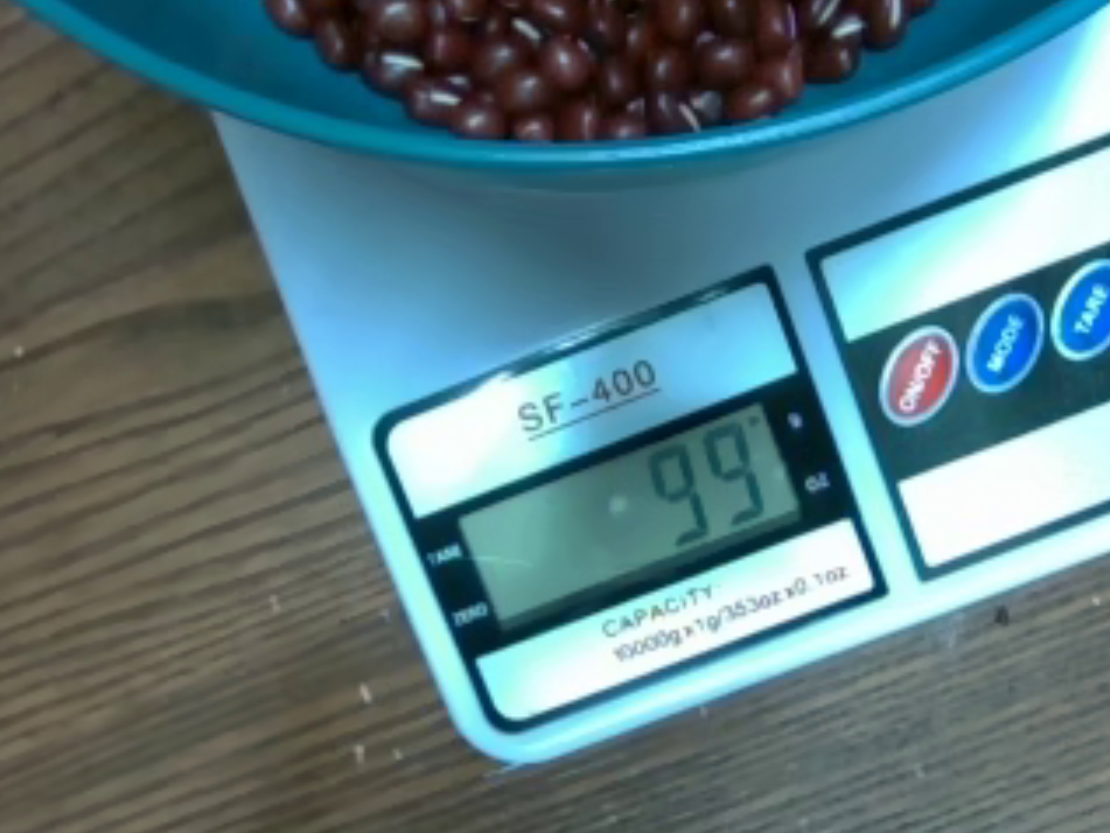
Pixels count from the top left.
Is the display at x=604, y=526 more than 0.0095 metres in width?
Yes.
How much distance separates the camera from the display at x=604, y=526, in meters? Tell me briefly.
Somewhere near 0.183 metres.
What's your best estimate of how long the display at x=604, y=526 is, in meters? Tell me briefly.
Estimated 0.051 metres.
what depth is the white scale at
[meters] Answer in a sentence.
I'd estimate 0.180 metres.
